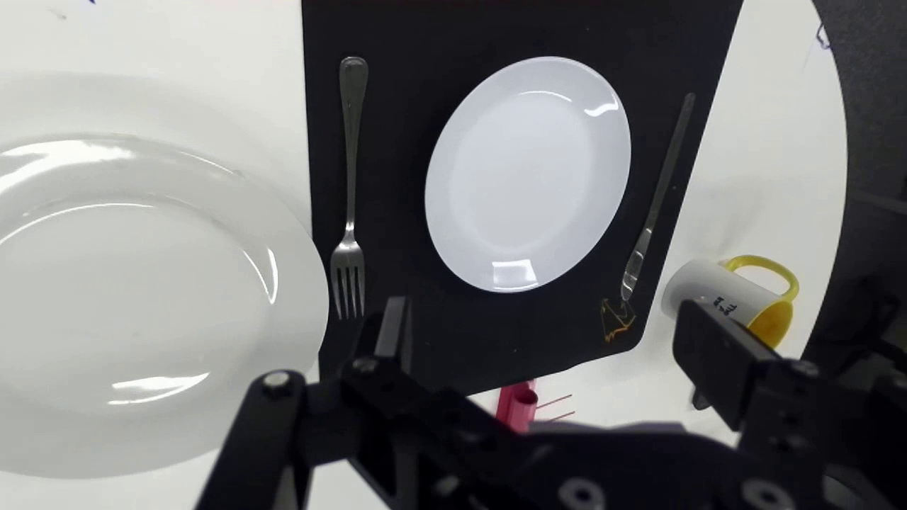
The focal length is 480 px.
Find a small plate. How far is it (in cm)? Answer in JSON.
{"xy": [528, 171], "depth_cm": 39.3}
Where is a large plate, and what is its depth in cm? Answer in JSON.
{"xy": [142, 270], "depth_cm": 30.3}
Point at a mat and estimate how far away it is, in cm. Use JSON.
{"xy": [392, 142], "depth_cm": 33.9}
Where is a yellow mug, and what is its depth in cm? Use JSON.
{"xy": [701, 282], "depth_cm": 52.2}
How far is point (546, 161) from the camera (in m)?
0.396
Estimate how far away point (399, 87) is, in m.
0.326
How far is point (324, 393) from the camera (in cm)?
11.3
